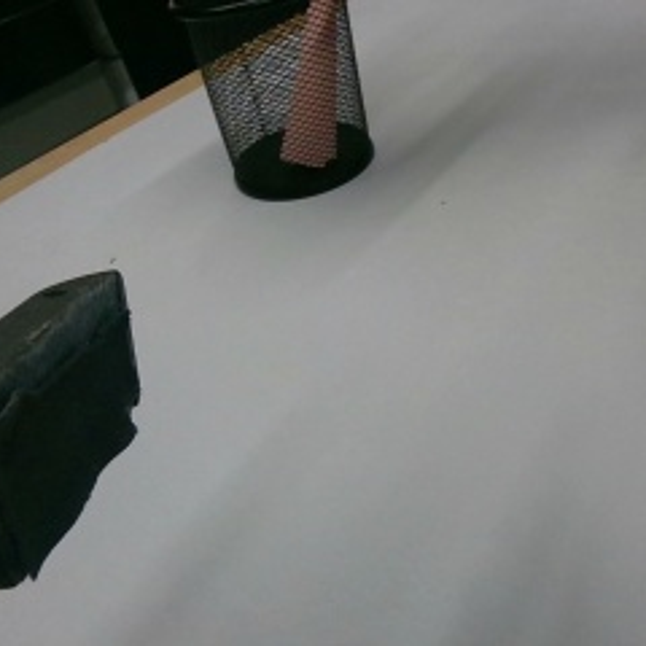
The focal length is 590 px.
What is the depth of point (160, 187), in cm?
35.8
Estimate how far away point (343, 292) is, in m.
0.245
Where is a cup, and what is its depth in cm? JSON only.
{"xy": [289, 92], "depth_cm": 28.2}
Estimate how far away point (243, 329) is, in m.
0.239
